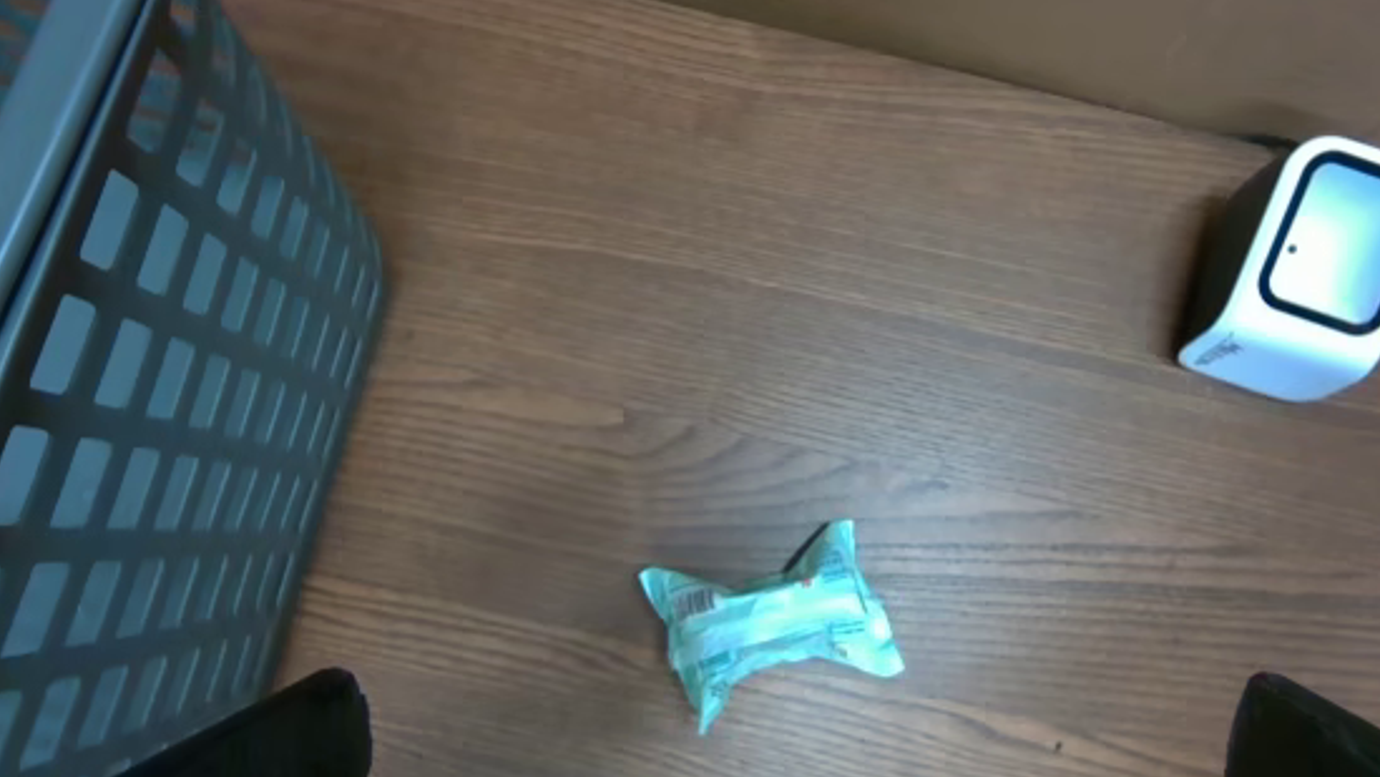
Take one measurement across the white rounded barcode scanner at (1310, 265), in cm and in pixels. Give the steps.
Actual size ≈ 13.6 cm
Endpoints: (1257, 390), (1362, 145)
Size in pixels = sqrt((1362 - 1257)^2 + (390 - 145)^2) = 267 px
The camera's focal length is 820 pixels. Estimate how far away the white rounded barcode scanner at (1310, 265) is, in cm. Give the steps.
Depth = focal length * actual size / size in pixels = 820 * 13.6 / 267 = 41.8 cm
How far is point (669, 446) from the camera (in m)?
0.46
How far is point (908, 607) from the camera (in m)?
0.46
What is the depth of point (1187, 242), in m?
0.50
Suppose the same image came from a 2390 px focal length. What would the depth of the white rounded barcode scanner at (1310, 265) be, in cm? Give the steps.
Depth = focal length * actual size / size in pixels = 2390 * 13.6 / 267 = 121.7 cm
